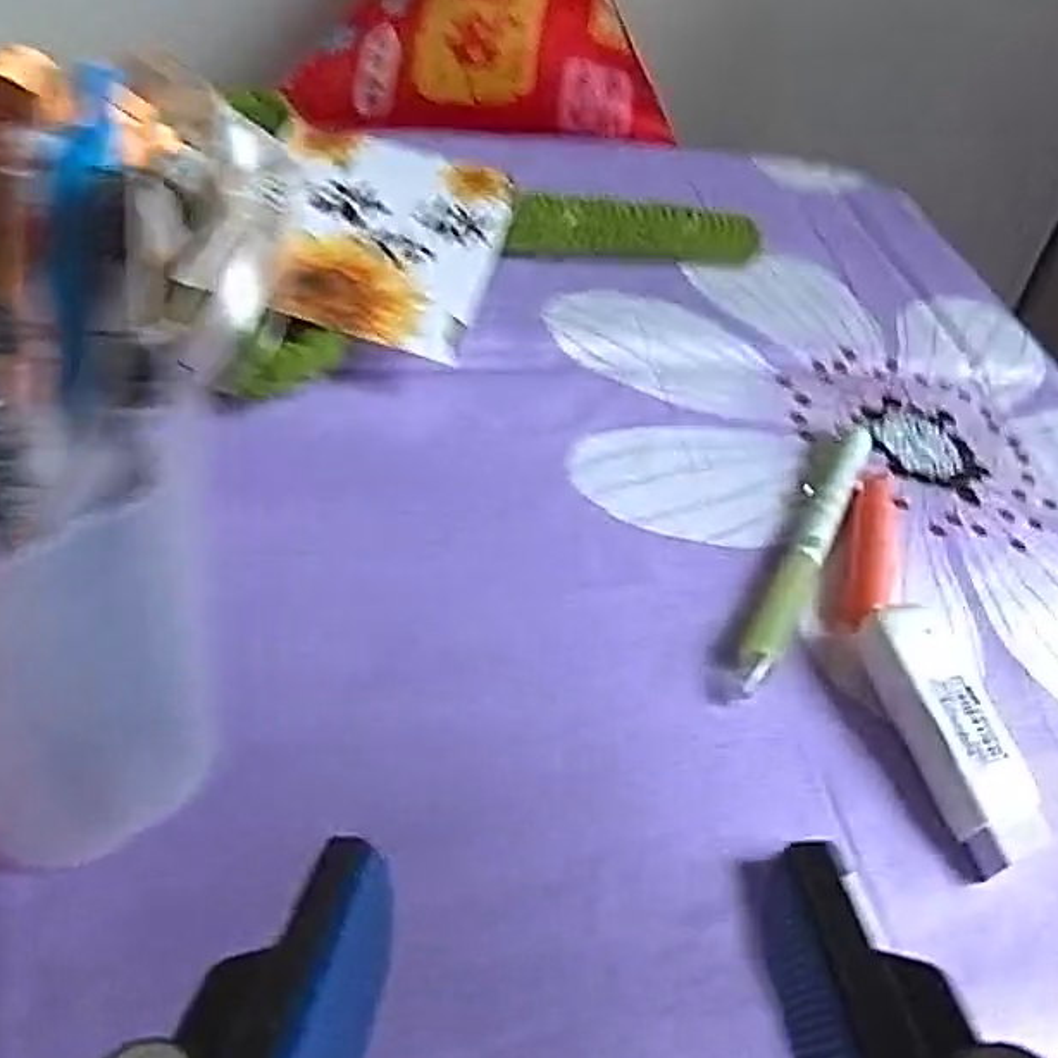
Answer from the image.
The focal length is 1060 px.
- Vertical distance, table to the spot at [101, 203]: 118 mm
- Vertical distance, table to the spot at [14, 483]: 70 mm
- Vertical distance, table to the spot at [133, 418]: 83 mm
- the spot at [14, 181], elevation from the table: 120 mm
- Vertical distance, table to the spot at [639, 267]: 0 mm
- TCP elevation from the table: 90 mm
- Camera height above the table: 209 mm
